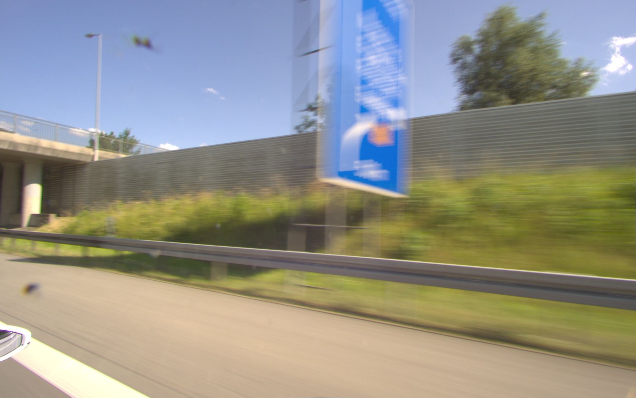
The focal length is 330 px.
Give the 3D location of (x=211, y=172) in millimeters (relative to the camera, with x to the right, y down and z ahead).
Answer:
(-5585, -1623, 16921)

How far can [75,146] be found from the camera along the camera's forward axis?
22309 mm

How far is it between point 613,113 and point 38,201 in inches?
1203

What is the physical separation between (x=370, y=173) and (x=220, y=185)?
1055 cm

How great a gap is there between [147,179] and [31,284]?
14.3 m

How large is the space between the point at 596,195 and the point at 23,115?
28.0 m

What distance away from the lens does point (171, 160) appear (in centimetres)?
1861

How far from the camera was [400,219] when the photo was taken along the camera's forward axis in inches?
385

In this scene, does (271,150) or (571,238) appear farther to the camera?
(271,150)

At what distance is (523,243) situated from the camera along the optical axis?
7.52 metres

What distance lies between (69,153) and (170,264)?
57.3 ft

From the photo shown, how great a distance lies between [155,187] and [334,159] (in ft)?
52.7

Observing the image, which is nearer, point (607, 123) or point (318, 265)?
point (318, 265)

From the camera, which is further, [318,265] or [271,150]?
[271,150]

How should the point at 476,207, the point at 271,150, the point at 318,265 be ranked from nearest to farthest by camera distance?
the point at 318,265, the point at 476,207, the point at 271,150

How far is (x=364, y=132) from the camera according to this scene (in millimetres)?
7761

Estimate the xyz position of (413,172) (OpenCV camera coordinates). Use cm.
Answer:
(343, -113, 1172)

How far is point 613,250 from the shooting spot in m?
6.73

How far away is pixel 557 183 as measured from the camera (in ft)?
28.1

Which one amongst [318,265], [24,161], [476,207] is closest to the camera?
[318,265]

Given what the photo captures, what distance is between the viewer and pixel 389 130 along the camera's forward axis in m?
9.25

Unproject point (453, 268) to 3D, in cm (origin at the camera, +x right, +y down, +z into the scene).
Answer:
(309, 139, 743)

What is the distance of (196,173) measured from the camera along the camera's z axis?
17441mm
